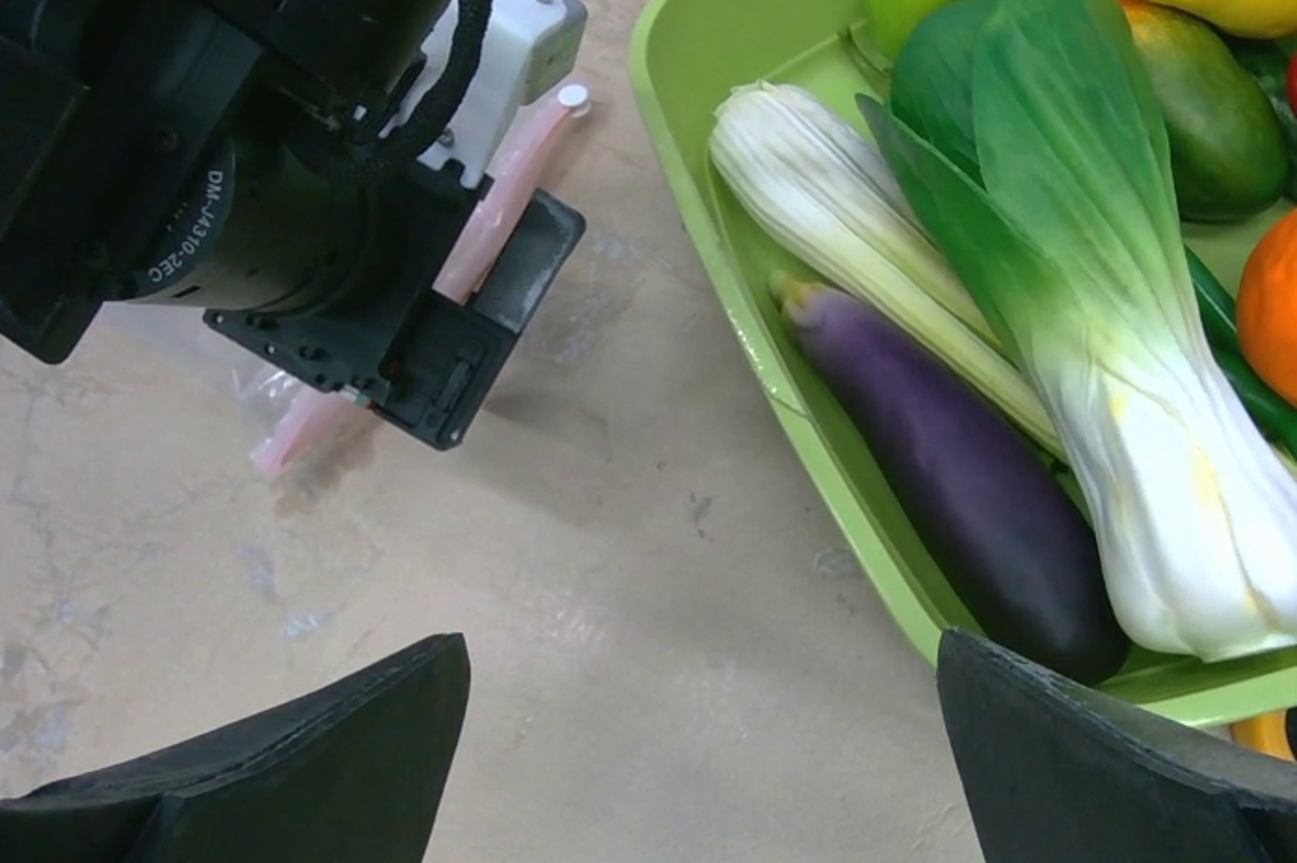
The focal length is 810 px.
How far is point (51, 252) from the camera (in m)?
0.16
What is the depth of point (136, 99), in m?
0.16
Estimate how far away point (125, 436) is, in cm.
43.6
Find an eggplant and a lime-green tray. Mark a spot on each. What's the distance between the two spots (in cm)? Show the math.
Eggplant: pixel (1003, 529), depth ≈ 26.1 cm
Lime-green tray: pixel (719, 41), depth ≈ 36.7 cm
Offset across the image ≈ 23.1 cm
Depth offset = 36.7 − 26.1 = 10.6 cm
Total distance = √(offset across the image² + depth offset²) = √(23.1² + 10.6²) = 25.4 cm
